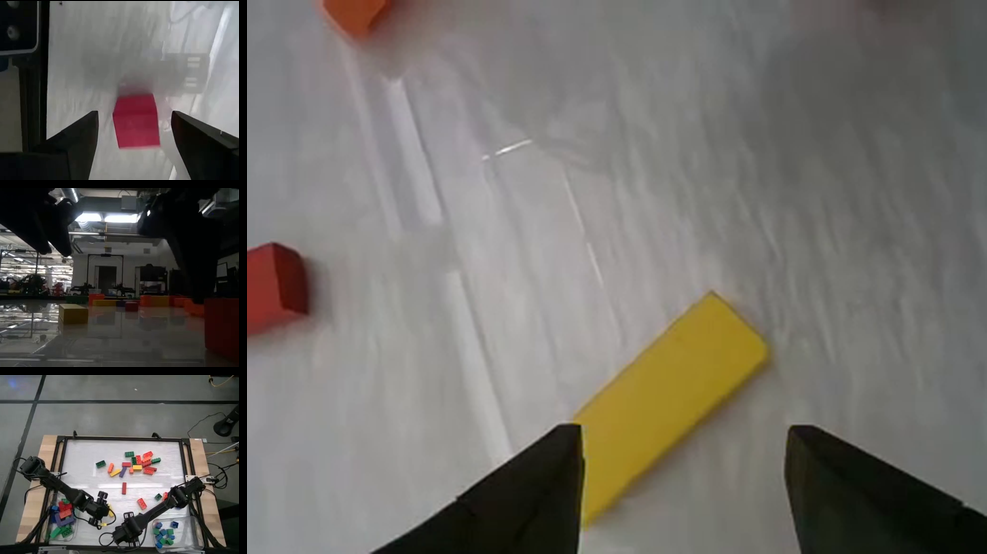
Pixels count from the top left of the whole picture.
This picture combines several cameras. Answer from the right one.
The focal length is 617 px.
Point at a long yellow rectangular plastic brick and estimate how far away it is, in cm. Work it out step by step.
Position in the image: (665, 402)
Edge pixels: (620, 374), (680, 438)
Size in the image = √((680 - 620)² + (438 - 374)²) = 88 px
True size ≈ 2.5 cm
Depth = focal length · true size / size in the image = 617 · 2.5 / 88 = 17.5 cm
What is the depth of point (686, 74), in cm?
20.7
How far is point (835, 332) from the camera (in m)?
0.183
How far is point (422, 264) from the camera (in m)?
0.215
